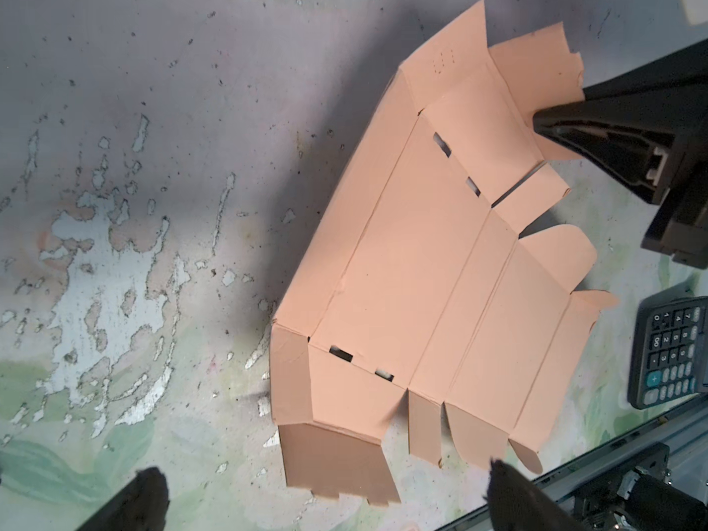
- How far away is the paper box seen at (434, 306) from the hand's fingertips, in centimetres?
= 17.3
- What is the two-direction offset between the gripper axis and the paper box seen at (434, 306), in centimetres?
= right by 8.0; down by 3.9
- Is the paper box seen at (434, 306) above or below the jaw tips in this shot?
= above
